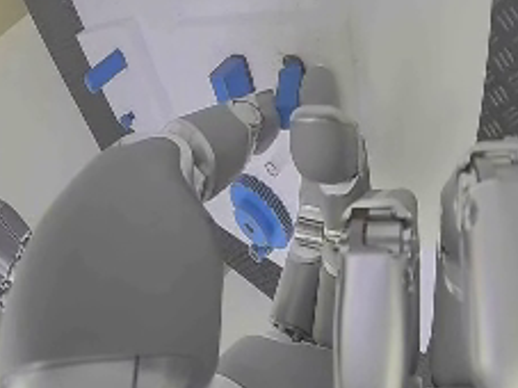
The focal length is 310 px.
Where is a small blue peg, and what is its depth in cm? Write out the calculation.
Position in the image: (233, 81)
Opposite edges: (210, 83), (250, 73)
Apparent size = √((250 - 210)² + (83 - 73)²) = 41 px
Real size ≈ 2.0 cm
Distance from the camera = focal length × real size / apparent size = 310 × 2.0 / 41 = 15.1 cm
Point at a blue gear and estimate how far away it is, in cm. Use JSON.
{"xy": [254, 211], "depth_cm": 23.3}
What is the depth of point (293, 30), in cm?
12.2
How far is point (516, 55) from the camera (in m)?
0.078
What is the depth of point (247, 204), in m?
0.234
